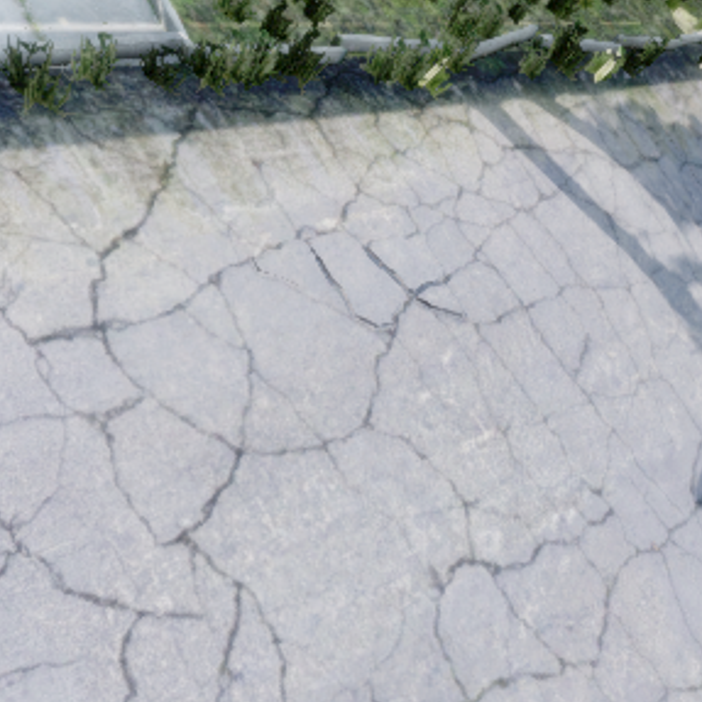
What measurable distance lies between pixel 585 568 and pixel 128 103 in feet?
15.6

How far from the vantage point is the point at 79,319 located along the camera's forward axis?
4914 millimetres

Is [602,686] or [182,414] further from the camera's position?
[602,686]

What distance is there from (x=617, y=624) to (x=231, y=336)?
358cm

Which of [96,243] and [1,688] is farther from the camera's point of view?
[96,243]

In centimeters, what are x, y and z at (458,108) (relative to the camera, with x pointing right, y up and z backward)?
(107, 225, -793)

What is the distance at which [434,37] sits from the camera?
8.32 meters

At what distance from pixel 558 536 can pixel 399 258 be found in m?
2.54

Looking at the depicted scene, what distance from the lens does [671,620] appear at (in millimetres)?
5909

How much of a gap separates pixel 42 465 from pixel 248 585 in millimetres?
1306

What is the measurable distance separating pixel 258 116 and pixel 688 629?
5354 millimetres

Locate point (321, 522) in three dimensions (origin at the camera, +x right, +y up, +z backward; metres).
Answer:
(-0.18, -1.12, -4.93)

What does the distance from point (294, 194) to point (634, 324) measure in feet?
11.8

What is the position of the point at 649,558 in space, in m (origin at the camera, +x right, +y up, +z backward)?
(2.48, -1.73, -6.14)

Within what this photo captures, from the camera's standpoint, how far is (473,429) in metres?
5.95

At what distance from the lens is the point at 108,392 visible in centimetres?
475

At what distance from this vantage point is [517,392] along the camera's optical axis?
6.38 m

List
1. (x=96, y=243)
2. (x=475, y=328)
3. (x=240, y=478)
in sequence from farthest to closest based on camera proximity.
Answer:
(x=475, y=328), (x=96, y=243), (x=240, y=478)

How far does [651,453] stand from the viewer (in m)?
6.81

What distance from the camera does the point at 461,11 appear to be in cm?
810

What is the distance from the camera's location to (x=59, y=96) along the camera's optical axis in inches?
225

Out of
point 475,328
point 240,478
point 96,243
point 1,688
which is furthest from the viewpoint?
point 475,328

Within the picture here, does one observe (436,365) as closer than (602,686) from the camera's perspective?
No
